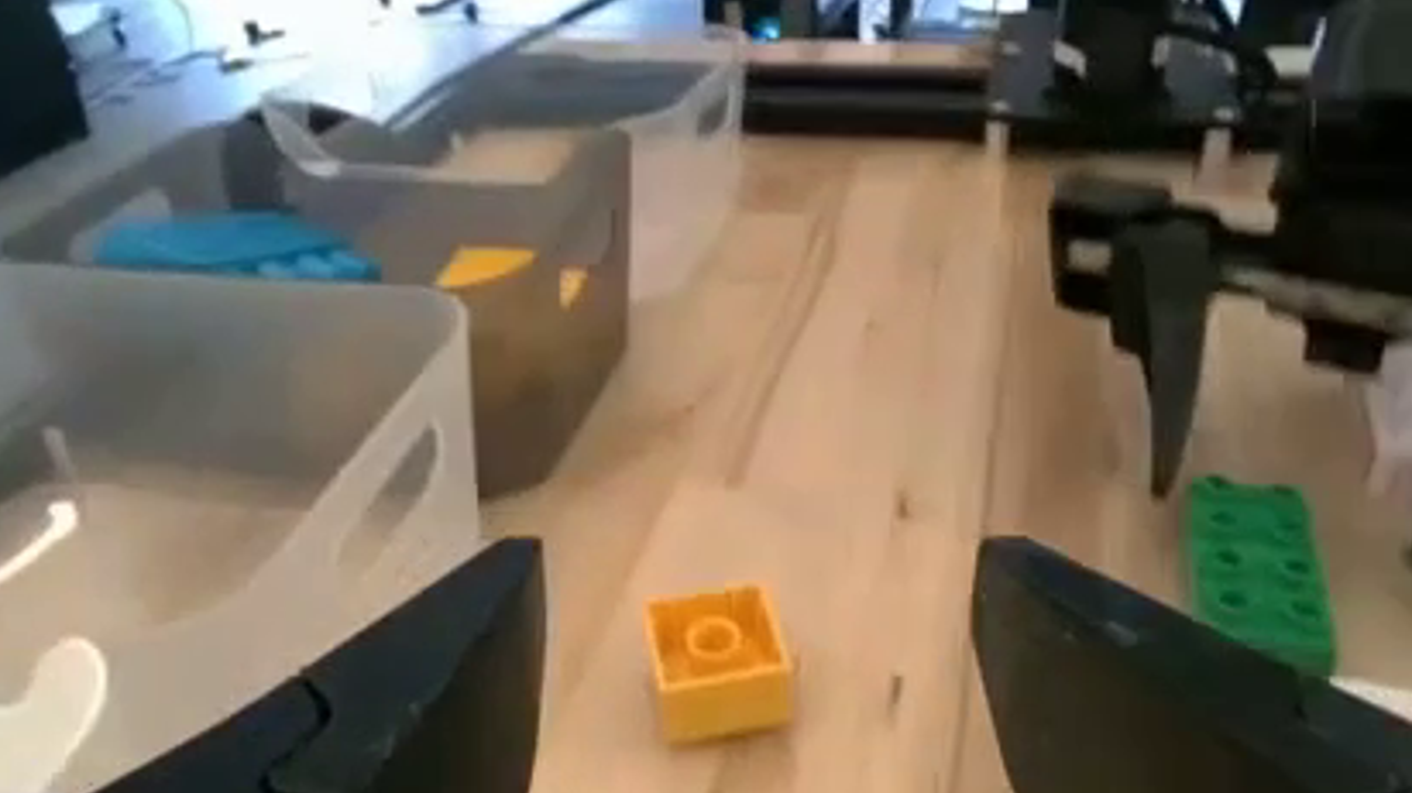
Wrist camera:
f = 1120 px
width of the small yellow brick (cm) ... 3.4
